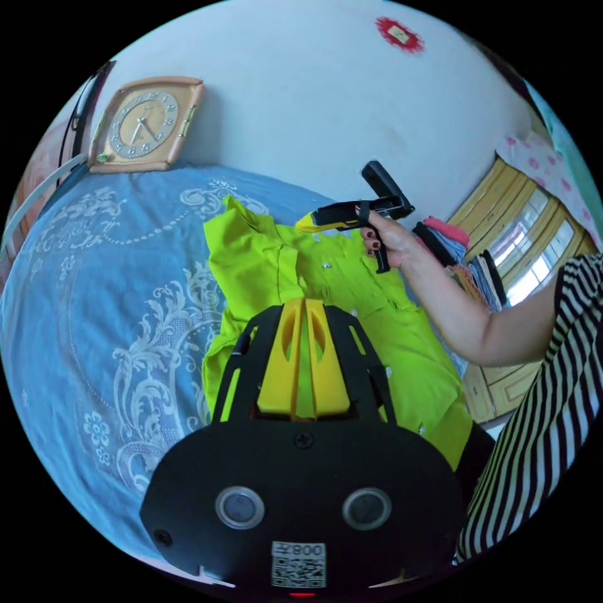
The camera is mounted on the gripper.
Pixel (x=231, y=175) — depth, in cm? Roughly is fine. Answer in JSON.
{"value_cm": 52}

Need depth of pixel (x=328, y=460) from the camera. Give it in cm. Roughly is fine. Answer in JSON.
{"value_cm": 4}

quick check: pixel (x=422, y=330) or pixel (x=166, y=273) closer to cam? Answer in JSON.
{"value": "pixel (x=166, y=273)"}

